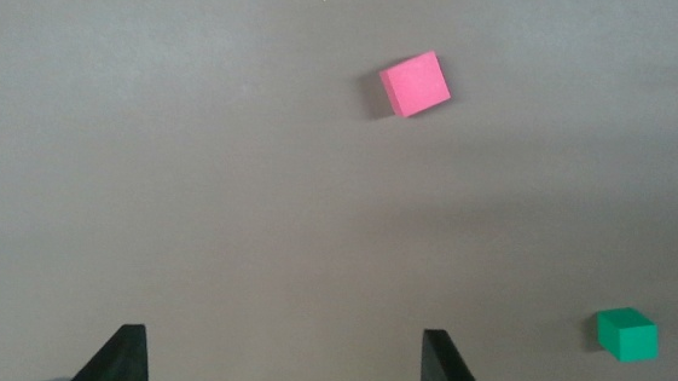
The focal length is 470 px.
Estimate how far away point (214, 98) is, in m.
0.611
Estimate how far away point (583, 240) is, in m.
0.644
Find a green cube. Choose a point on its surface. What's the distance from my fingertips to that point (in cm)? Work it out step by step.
Where the fingertips would meet: at (285, 355), depth ~ 16.4 cm
Green cube: at (626, 330), depth ~ 61.7 cm
Ahead = object depth - fingertip depth = 61.7 - 16.4 = 45.3 cm
Right of the fingertips ~ 42.6 cm
Down from the fingertips ~ 14.1 cm
Total distance = sqrt(ahead**2 + right**2 + down**2) = sqrt(45.3**2 + 42.6**2 + 14.1**2) = 63.8 cm
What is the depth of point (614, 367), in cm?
68.0
